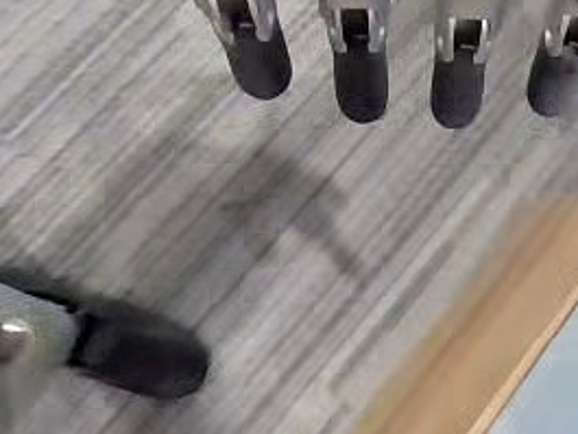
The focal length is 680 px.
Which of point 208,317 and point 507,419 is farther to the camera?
point 208,317

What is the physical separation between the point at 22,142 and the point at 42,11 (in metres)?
0.111

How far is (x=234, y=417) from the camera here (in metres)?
0.630

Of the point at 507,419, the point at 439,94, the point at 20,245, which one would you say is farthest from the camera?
the point at 20,245

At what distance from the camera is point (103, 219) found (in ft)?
2.034

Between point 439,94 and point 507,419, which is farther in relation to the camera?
point 507,419

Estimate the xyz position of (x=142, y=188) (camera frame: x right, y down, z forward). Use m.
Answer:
(-0.124, -0.023, 0.625)

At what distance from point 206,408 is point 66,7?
0.365 metres

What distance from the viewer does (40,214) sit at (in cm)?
61.4

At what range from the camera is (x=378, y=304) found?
25.96 inches

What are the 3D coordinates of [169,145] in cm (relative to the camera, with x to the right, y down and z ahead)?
(-10.2, -6.2, 63.2)

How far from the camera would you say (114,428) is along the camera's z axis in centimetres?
61.2

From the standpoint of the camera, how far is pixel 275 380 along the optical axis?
2.095ft

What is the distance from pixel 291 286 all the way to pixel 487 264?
20.3cm

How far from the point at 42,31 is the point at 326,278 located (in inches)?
12.51

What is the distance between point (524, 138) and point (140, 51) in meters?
0.379

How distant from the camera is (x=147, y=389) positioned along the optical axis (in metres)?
0.586

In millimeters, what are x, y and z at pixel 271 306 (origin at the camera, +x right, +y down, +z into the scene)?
(-16, 84, 642)

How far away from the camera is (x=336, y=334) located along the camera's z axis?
2.135ft

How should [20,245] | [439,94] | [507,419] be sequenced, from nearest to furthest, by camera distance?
[439,94], [507,419], [20,245]

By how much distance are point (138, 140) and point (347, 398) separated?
304 millimetres

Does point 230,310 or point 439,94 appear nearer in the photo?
point 439,94

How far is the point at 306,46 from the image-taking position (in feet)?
2.152
